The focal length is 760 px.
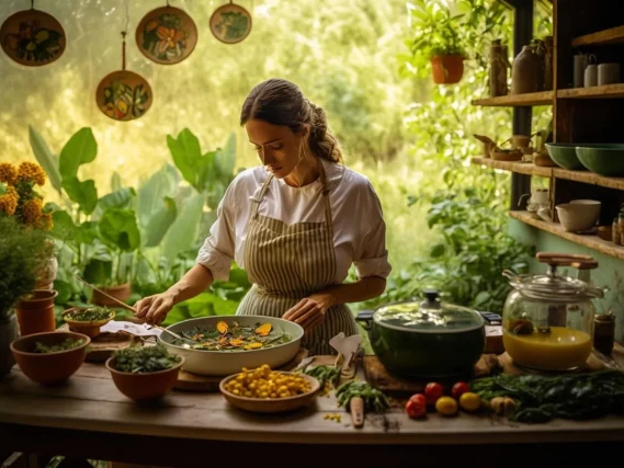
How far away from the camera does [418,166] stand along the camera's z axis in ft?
30.7

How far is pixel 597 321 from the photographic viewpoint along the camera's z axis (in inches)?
100

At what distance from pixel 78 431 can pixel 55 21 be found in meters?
3.18

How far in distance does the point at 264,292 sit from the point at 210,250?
286mm

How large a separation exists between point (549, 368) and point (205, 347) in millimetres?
1027

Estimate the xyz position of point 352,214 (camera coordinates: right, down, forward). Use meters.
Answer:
(0.15, -0.07, 2.85)

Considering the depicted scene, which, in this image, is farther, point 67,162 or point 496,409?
point 67,162

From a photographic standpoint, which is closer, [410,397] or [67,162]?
[410,397]

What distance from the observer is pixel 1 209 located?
275cm

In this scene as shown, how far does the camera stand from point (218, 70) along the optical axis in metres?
6.38

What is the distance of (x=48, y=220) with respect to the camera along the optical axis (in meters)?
2.95

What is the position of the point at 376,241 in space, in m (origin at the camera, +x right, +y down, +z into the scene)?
(0.24, 0.03, 2.86)

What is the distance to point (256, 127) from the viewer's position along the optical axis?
2.59 meters

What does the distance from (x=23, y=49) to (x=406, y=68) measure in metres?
2.51

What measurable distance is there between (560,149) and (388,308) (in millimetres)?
1248

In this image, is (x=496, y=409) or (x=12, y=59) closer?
(x=496, y=409)

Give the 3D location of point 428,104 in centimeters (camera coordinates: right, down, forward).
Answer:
(87, -97, 569)

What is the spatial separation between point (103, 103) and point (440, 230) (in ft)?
7.49

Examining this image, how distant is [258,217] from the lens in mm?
2904

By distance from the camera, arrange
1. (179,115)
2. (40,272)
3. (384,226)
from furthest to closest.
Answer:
(179,115) → (384,226) → (40,272)

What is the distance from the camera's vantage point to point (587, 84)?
3026 millimetres

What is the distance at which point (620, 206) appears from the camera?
3.23 m

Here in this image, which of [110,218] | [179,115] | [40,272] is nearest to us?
[40,272]
